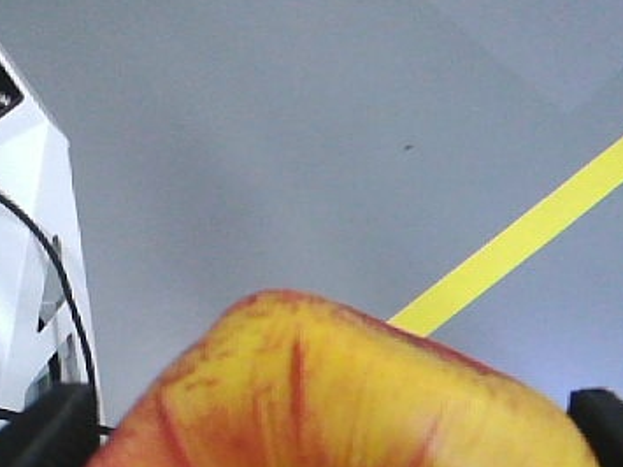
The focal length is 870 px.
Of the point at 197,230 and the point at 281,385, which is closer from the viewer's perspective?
the point at 281,385

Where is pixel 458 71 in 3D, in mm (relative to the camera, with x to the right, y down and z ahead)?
(235, -260, 1376)

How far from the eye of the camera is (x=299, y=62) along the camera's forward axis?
148.2cm

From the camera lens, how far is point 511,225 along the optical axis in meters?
1.22

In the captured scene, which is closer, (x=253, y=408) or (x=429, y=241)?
(x=253, y=408)

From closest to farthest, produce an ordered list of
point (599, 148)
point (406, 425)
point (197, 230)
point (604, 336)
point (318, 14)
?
point (406, 425)
point (604, 336)
point (599, 148)
point (197, 230)
point (318, 14)

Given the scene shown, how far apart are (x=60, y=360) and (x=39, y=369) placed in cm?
4.7

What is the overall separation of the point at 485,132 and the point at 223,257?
44.2cm

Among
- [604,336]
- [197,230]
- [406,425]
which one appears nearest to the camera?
[406,425]

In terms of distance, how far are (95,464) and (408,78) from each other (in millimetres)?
1342

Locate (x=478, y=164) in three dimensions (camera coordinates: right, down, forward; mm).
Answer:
(248, -104, 1283)

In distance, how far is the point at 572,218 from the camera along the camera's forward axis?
1198mm

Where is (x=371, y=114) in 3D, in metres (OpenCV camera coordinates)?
(0.095, -0.190, 1.384)

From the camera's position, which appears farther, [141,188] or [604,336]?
[141,188]

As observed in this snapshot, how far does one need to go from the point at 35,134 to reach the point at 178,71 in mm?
1095

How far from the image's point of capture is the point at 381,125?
1.37 meters

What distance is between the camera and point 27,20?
1.73m

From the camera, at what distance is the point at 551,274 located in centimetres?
116.8

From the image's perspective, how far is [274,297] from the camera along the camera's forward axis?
4.13 inches

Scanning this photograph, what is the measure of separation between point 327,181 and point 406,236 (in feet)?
0.54

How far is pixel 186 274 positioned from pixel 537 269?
20.69 inches

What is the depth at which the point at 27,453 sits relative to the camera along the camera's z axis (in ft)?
0.31

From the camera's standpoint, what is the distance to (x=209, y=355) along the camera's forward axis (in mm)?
98
